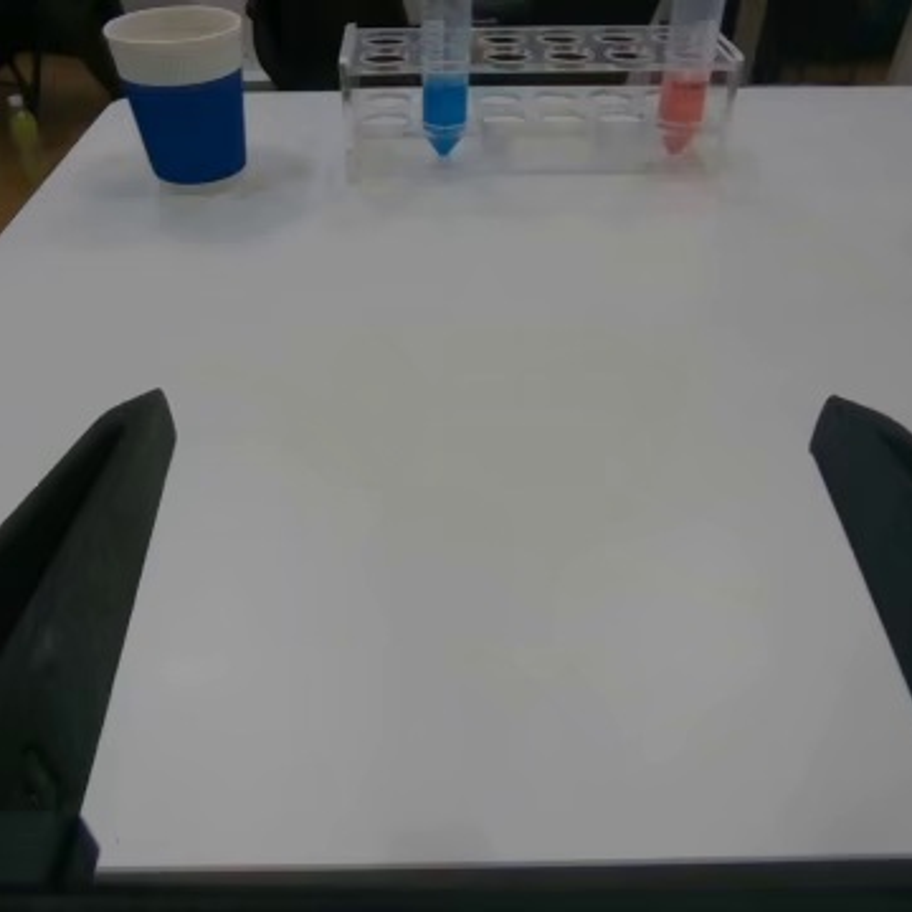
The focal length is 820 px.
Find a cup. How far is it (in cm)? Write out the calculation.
Location: (165, 72)
Edges: (126, 96), (240, 93)
Apparent size = √((240 − 126)² + (96 − 93)²) = 114 px
Physical size ≈ 6.4 cm
Depth = focal length × physical size ÷ apparent size = 820 × 6.4 ÷ 114 = 46.0 cm
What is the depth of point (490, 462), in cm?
32.1
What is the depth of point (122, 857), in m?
0.211
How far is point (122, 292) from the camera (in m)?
0.421
